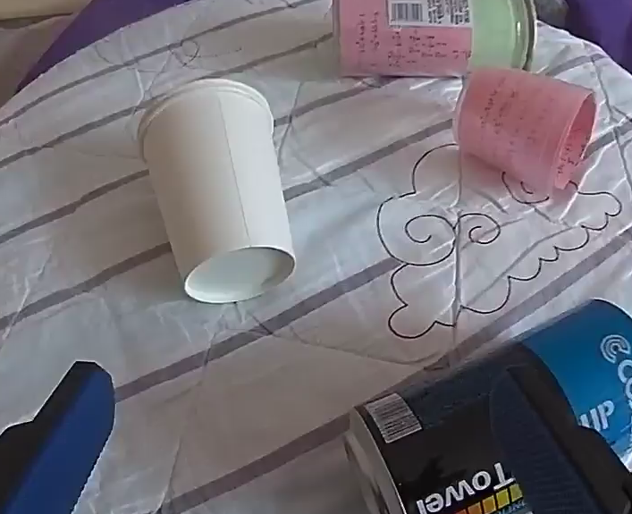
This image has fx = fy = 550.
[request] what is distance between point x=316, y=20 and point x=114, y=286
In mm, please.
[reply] 274 mm
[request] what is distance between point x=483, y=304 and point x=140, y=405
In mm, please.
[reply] 169 mm
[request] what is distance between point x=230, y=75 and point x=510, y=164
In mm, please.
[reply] 208 mm
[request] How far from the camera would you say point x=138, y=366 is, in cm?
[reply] 24.9 cm
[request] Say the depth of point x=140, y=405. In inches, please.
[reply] 9.3 in
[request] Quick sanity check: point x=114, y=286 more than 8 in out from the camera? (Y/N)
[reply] Y
